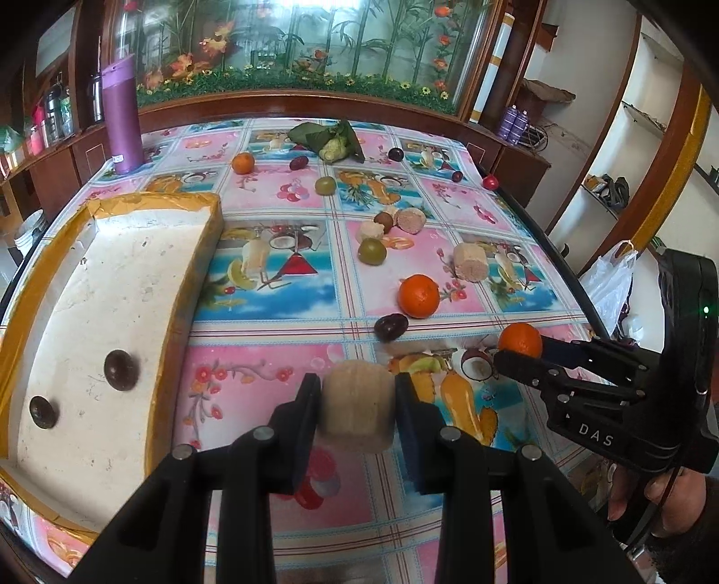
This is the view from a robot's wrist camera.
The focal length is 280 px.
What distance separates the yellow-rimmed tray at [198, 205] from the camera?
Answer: Looking through the camera, the yellow-rimmed tray at [198, 205] is about 226 mm away.
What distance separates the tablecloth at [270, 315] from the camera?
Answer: Looking through the camera, the tablecloth at [270, 315] is about 202 mm away.
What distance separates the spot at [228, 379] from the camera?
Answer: Looking through the camera, the spot at [228, 379] is about 165 mm away.
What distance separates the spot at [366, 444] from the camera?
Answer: Looking through the camera, the spot at [366, 444] is about 101 mm away.
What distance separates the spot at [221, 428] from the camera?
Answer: Looking through the camera, the spot at [221, 428] is about 144 mm away.
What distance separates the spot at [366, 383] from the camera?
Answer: Looking through the camera, the spot at [366, 383] is about 105 mm away.
